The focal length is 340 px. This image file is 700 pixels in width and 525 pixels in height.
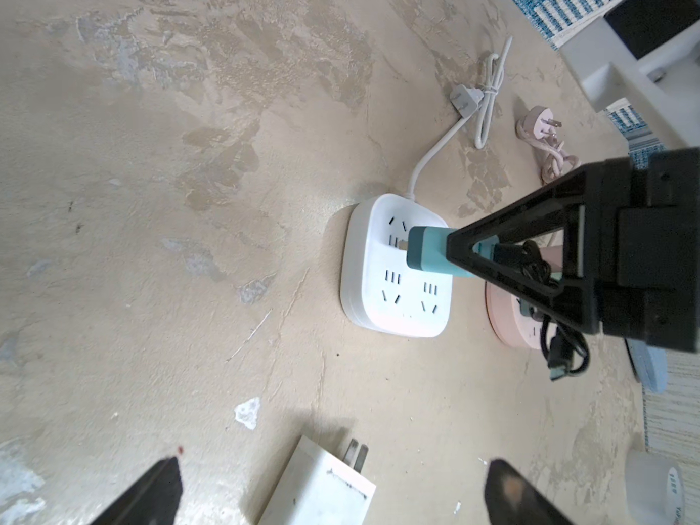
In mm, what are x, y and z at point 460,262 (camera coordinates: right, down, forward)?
(62, -1, 196)

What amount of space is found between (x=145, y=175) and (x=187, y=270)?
5.6 centimetres

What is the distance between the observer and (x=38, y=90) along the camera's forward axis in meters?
0.161

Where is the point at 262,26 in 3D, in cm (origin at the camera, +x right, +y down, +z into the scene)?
(-6.5, -16.4, 24.0)

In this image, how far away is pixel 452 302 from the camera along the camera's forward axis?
342 mm

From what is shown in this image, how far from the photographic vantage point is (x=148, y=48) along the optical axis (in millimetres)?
193

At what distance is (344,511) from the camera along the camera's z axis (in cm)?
21.3

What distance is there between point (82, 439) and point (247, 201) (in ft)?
0.482

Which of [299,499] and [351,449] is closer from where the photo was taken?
[299,499]

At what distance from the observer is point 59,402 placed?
0.160 metres

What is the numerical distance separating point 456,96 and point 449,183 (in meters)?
0.092

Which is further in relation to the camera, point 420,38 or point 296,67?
point 420,38

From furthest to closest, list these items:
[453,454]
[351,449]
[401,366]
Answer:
1. [453,454]
2. [401,366]
3. [351,449]

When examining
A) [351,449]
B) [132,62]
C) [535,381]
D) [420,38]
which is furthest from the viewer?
[535,381]

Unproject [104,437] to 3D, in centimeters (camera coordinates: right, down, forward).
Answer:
(-12.4, 8.2, 17.0)

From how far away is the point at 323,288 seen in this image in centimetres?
25.4

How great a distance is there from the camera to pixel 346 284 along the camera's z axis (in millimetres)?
254

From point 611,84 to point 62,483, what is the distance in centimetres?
31.4

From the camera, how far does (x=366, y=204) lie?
0.863 ft

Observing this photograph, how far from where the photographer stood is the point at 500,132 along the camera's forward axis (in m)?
0.427

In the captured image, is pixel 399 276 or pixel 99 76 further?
pixel 399 276

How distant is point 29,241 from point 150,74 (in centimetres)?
10.9

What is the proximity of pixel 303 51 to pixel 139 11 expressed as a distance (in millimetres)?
113
